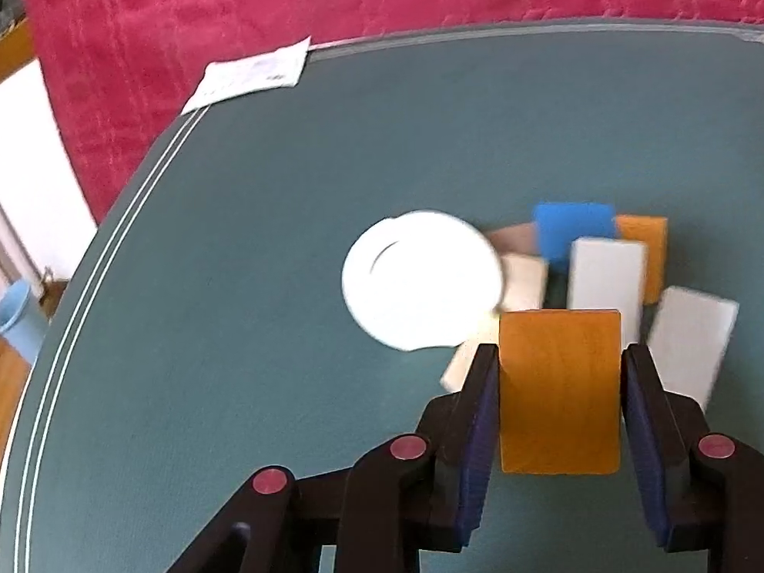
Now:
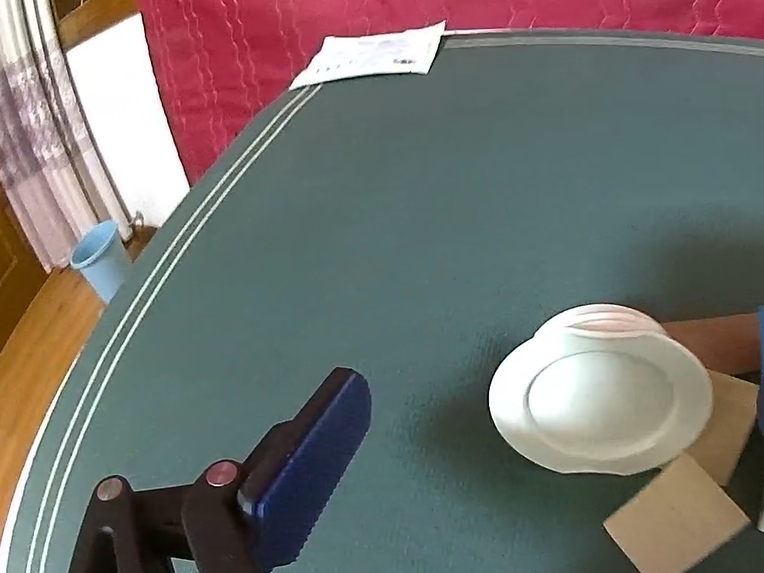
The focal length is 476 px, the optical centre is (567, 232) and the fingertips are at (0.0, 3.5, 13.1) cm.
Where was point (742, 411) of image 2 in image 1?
[527, 281]
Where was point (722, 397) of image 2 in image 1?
[508, 271]
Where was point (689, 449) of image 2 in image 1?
[491, 312]
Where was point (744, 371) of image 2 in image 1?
[535, 258]
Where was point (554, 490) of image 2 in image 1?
[404, 364]
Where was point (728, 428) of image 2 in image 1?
[517, 294]
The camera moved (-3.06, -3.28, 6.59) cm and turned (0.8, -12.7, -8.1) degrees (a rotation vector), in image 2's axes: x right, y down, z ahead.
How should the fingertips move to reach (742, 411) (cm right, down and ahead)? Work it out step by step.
Match in image 1: (527, 281)
Lens distortion: too large to triangulate
Estimated depth ≈ 13.9 cm
Right of the camera ≈ 5.7 cm
Down from the camera ≈ 5.8 cm
From the fingertips = (right, down, depth) − fingertips = (5.7, 5.8, 13.9) − (0.0, 3.5, 13.1) = (5.7, 2.3, 0.8) cm
Between the fingers? no
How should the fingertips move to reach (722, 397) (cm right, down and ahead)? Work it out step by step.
Match in image 1: (508, 271)
Lens distortion: too large to triangulate
Estimated depth ≈ 14.1 cm
Right of the camera ≈ 5.0 cm
Down from the camera ≈ 5.3 cm
From the fingertips = (right, down, depth) − fingertips = (5.0, 5.3, 14.1) − (0.0, 3.5, 13.1) = (5.0, 1.8, 1.0) cm
Between the fingers? no
